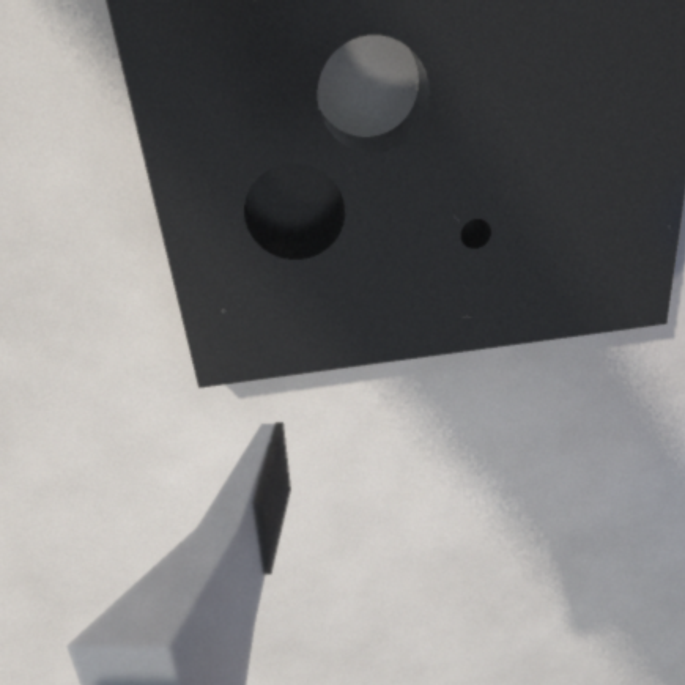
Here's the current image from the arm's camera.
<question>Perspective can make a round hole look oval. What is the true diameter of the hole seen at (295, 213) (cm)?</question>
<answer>3.0 cm</answer>
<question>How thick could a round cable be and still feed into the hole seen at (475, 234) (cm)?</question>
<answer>1.0 cm</answer>
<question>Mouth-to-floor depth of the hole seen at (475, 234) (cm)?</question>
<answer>0.9 cm</answer>
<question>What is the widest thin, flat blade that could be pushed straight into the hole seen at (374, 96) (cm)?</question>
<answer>3.2 cm</answer>
